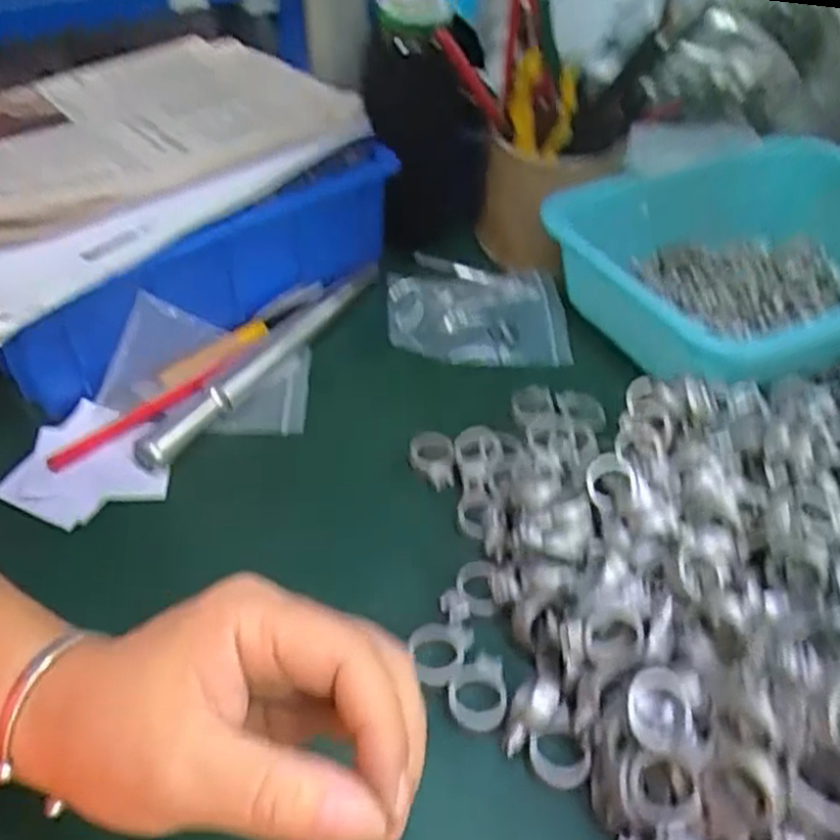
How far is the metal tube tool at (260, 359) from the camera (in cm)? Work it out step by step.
Edges: (140, 465), (377, 267)
True span parallel to the image plane ≈ 20.5 cm
Span in the image = √((377 - 140)² + (465 - 267)²) = 309 px
Focal length ≈ 790 px
Depth = focal length · true span / span in the image = 790 · 20.5 / 309 = 52.4 cm
